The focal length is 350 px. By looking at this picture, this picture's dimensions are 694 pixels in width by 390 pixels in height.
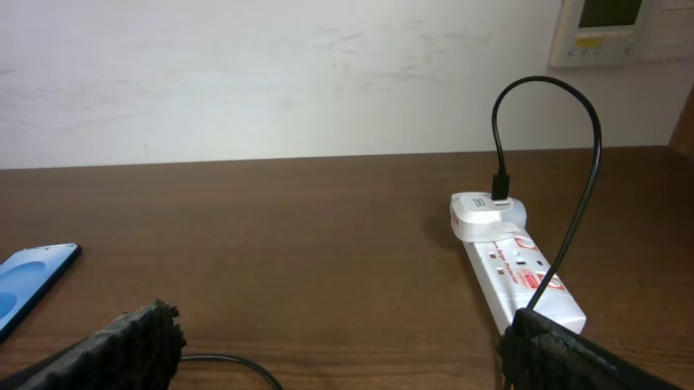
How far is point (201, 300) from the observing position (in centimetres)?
33.7

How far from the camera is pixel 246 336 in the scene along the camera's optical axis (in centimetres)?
29.9

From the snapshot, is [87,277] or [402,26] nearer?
[87,277]

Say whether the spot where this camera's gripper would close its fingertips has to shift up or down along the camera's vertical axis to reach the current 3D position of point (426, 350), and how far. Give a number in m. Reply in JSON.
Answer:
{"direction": "down", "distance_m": 0.090}

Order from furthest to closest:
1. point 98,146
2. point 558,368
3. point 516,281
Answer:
point 98,146, point 516,281, point 558,368

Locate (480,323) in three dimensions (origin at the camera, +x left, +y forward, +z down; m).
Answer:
(-0.117, 0.298, 0.111)

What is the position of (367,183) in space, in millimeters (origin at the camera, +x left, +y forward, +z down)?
(-35, 533, -15)

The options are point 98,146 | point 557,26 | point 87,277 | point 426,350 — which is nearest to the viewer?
point 426,350

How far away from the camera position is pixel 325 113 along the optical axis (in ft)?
1.96

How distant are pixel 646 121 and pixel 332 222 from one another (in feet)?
1.89

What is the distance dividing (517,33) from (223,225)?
51.4 cm

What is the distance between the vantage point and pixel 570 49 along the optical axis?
1.740 feet

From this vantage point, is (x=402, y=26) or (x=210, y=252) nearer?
(x=210, y=252)

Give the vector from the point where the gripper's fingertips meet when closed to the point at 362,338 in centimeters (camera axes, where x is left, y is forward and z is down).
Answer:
(-1.6, 19.6, 8.5)

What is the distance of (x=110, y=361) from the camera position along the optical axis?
70 millimetres

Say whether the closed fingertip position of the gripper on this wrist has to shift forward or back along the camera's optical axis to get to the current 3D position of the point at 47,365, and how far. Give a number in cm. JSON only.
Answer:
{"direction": "back", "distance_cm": 3.3}

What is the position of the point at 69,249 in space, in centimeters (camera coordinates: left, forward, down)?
(31.4, 40.0, 6.4)

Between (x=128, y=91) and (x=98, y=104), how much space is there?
62 millimetres

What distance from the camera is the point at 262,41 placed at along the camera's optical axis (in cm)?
54.0

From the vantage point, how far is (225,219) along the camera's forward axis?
0.46m

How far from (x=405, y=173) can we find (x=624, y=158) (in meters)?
0.37

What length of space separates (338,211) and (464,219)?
0.17m

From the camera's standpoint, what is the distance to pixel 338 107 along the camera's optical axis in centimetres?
59.1

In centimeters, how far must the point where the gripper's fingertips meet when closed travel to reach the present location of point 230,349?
23.4

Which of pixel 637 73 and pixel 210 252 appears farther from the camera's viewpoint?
pixel 637 73

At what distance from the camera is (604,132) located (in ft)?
1.99

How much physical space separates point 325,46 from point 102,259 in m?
0.42
